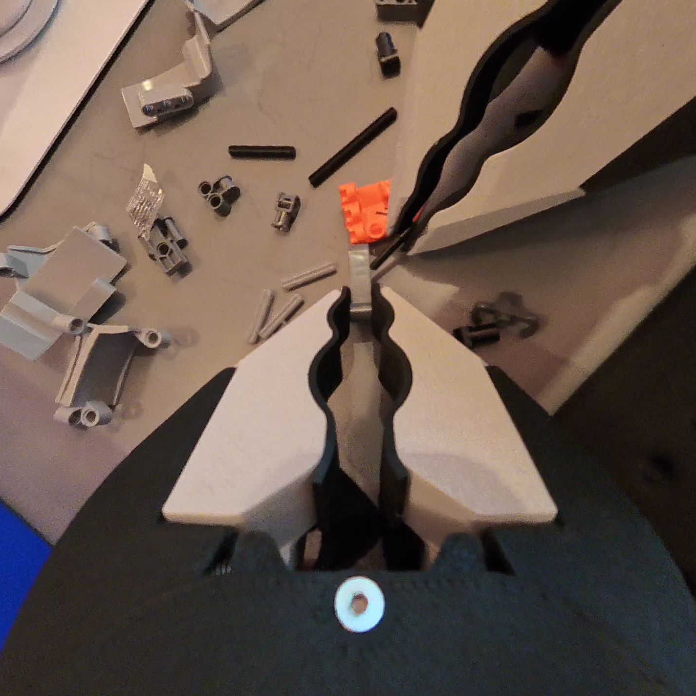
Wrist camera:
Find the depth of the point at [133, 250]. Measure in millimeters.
185
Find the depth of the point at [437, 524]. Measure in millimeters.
69
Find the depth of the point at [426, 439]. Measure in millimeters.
76
